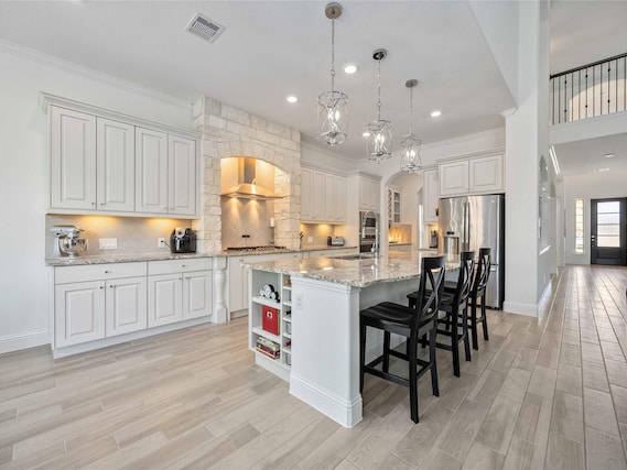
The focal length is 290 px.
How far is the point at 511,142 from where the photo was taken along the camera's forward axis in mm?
4203

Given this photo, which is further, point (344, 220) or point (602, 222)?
point (602, 222)

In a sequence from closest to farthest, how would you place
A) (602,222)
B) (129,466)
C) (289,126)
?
(129,466), (289,126), (602,222)

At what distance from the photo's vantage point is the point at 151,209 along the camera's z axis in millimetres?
3584

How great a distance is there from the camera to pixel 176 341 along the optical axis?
10.5ft

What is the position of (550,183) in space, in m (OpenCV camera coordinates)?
(5.68, -1.24, 6.85)

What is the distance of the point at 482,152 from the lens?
4551 mm

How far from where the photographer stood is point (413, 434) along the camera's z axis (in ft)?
5.59

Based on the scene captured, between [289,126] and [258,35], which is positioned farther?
[289,126]

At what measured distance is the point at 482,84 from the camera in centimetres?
361

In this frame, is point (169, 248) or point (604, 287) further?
point (604, 287)

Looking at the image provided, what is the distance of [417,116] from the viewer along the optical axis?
4.63 meters

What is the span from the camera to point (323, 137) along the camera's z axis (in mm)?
2526

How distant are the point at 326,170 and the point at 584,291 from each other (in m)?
5.68

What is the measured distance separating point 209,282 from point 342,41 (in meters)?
3.16

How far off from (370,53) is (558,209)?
9.51 meters

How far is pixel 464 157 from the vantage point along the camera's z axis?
4.73 meters

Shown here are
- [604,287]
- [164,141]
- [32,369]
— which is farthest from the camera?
[604,287]

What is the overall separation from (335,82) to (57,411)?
401cm

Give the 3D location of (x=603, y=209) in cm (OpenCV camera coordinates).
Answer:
(968, -85, 951)

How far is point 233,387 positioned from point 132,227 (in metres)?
2.58

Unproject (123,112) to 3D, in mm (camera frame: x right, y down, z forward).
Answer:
(-2357, -1524, 3651)

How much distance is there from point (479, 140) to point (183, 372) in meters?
6.02
